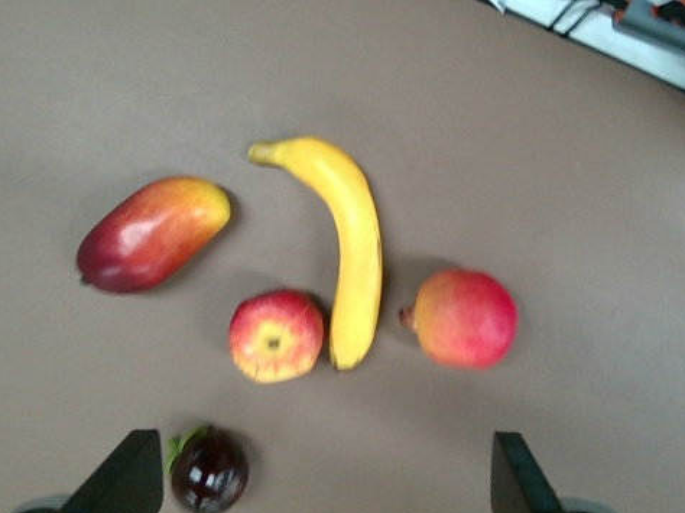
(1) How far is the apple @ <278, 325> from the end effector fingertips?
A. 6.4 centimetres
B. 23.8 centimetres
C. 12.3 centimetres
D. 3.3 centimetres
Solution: B
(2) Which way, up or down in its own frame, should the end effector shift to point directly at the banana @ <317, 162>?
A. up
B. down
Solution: A
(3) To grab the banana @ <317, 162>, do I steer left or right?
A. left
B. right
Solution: A
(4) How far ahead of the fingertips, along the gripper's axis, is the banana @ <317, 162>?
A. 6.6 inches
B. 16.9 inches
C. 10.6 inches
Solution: C
